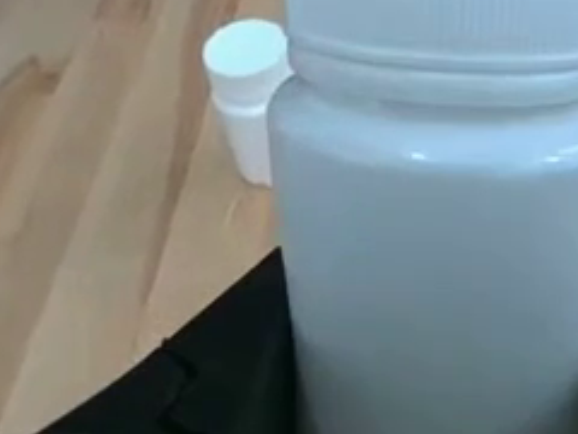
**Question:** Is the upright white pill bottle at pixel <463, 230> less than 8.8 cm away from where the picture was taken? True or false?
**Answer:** True.

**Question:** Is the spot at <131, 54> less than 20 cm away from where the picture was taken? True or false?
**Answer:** False.

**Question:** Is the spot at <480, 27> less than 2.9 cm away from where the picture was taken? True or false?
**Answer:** False.

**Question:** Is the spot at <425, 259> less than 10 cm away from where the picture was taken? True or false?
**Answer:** True.

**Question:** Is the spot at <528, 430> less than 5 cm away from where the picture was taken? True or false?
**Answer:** False.

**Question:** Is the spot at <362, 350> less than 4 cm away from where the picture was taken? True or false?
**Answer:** False.

